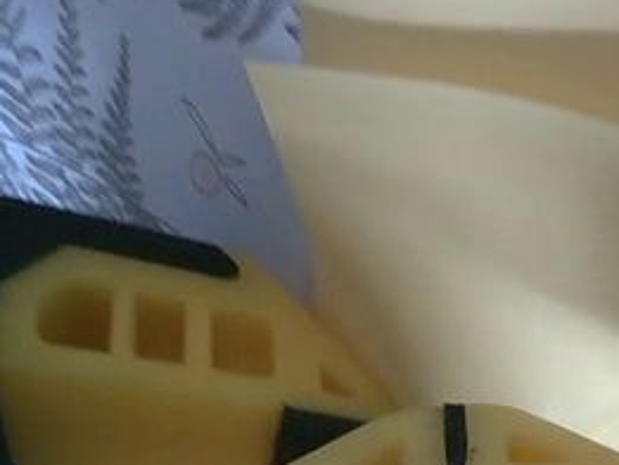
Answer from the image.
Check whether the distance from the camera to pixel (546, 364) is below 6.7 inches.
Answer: Yep.
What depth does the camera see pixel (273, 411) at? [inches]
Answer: 5.3 inches.
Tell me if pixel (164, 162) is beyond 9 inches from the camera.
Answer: Nope.
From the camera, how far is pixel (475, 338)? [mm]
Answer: 125 millimeters.
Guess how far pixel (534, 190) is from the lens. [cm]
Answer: 11.0 centimeters.
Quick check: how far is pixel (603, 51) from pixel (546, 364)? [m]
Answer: 0.041 meters.
